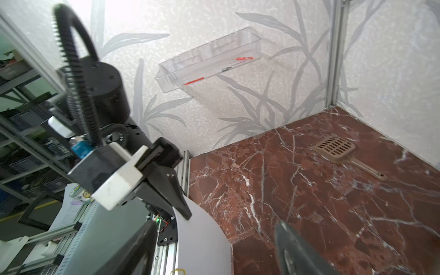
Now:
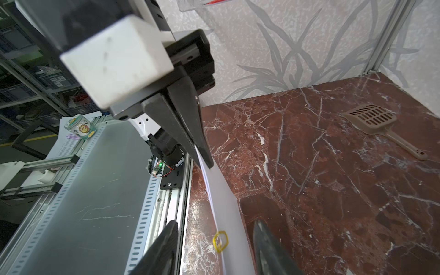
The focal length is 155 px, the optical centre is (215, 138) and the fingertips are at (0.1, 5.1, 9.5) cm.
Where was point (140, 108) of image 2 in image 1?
[133, 194]
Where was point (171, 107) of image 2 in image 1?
[152, 188]
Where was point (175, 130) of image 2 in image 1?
[158, 201]
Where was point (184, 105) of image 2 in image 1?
[160, 183]
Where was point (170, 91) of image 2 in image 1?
[149, 179]
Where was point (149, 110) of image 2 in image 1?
[139, 194]
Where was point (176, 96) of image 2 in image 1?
[154, 180]
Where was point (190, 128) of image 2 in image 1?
[167, 197]
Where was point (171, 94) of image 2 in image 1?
[150, 180]
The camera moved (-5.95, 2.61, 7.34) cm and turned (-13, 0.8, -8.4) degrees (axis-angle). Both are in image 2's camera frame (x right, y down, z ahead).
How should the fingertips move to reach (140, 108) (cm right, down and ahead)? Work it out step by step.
In image 1: (133, 194)
Lens distortion: small, but non-square pixels can throw off triangulation
Depth: about 13.9 cm
Right of the camera = (x - centre x) * depth / focal length = (140 - 215) * 13.9 / 155 = -6.7 cm
Down from the camera = (y - centre y) * depth / focal length = (108 - 138) * 13.9 / 155 = -2.7 cm
From the fingertips = (right, down, depth) - fingertips = (-6.7, -2.7, 13.9) - (0.1, 5.1, 9.5) = (-6.8, -7.8, 4.4) cm
If I closed now, would that point be between the fingertips? no
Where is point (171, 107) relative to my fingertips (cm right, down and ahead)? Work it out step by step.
In image 1: (152, 188)
Lens distortion: small, but non-square pixels can throw off triangulation
Depth: about 13.1 cm
Right of the camera = (x - centre x) * depth / focal length = (171 - 215) * 13.1 / 155 = -3.7 cm
Down from the camera = (y - centre y) * depth / focal length = (107 - 138) * 13.1 / 155 = -2.6 cm
From the fingertips = (right, down, depth) - fingertips = (-3.7, -2.6, 13.1) - (0.1, 5.1, 9.5) = (-3.8, -7.7, 3.6) cm
If I closed now, would that point be between the fingertips? no
